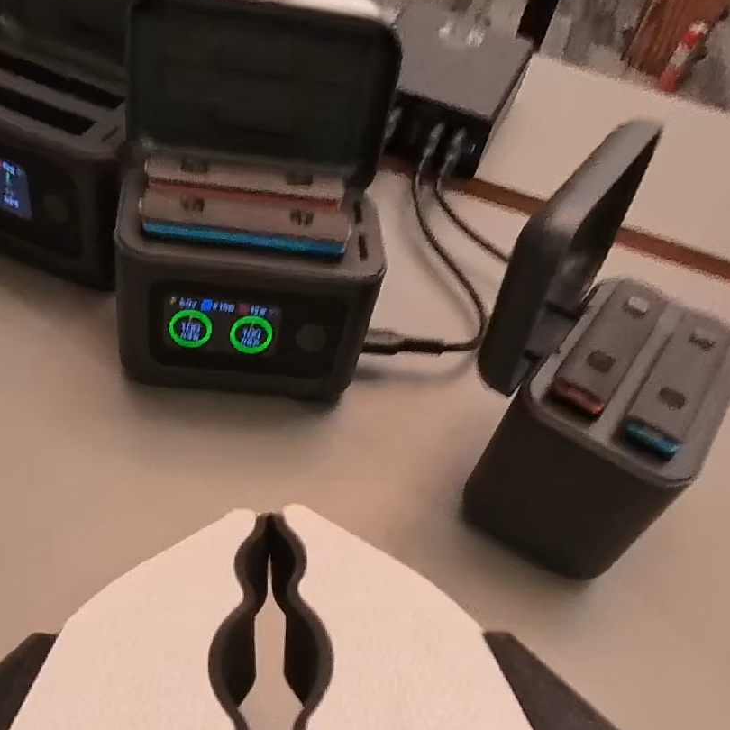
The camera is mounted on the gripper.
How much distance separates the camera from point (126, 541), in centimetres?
18.8 cm
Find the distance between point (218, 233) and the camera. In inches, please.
8.2 in
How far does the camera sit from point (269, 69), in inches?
9.3 in
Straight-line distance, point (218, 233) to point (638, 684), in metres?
0.168 m
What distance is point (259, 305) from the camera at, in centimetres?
21.6 cm
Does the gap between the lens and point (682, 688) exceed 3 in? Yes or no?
Yes
